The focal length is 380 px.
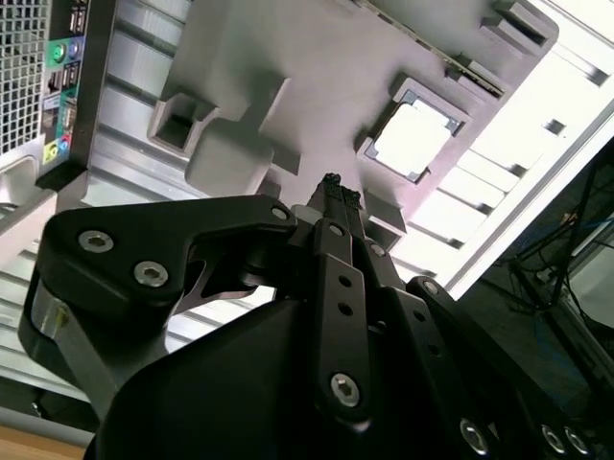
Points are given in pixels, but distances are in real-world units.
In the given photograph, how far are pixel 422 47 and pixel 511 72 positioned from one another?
0.212 ft

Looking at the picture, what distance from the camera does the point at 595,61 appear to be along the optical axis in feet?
0.84

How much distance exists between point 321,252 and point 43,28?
0.21 m

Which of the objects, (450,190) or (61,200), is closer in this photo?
(61,200)

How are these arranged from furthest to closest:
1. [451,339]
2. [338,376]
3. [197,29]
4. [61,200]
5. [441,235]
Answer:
1. [441,235]
2. [61,200]
3. [197,29]
4. [451,339]
5. [338,376]

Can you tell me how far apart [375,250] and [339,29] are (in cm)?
18.5

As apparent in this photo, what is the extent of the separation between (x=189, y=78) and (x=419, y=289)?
0.754ft

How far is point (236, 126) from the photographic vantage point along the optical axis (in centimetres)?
15.4

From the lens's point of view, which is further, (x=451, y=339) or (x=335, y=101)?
(x=335, y=101)

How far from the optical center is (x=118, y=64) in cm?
27.0

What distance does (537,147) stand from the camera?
0.29 meters

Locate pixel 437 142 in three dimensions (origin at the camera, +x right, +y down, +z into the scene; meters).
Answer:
(0.094, -0.061, 0.269)

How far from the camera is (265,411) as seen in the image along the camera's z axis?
6.1 cm

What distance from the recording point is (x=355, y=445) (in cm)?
5.8

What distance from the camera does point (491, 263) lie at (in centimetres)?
34.9

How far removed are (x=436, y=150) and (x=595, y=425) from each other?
2.28 metres

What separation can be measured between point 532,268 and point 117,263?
1.43 meters

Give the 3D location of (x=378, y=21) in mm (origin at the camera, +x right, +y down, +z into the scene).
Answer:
(47, -134, 245)

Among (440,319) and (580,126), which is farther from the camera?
(580,126)

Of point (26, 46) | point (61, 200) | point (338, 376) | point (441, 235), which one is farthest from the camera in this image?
point (441, 235)

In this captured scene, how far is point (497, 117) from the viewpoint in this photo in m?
0.28

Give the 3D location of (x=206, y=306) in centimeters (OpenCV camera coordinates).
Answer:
(-10.1, 8.0, 39.2)

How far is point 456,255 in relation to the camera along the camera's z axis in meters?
0.35
